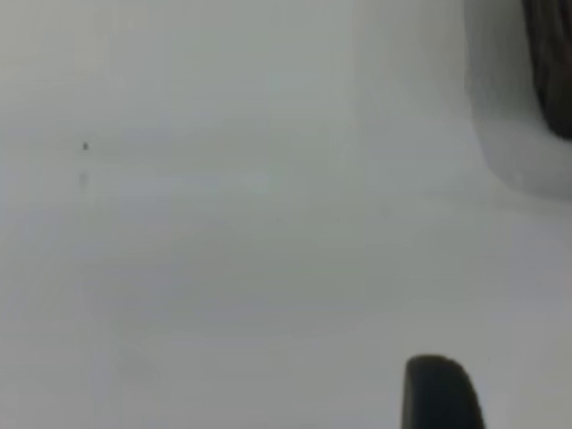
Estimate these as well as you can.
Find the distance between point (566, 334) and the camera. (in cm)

34.2 centimeters

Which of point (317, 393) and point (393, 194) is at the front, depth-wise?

point (317, 393)

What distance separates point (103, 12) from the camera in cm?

40.8 centimeters

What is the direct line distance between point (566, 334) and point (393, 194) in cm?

8.3 centimeters

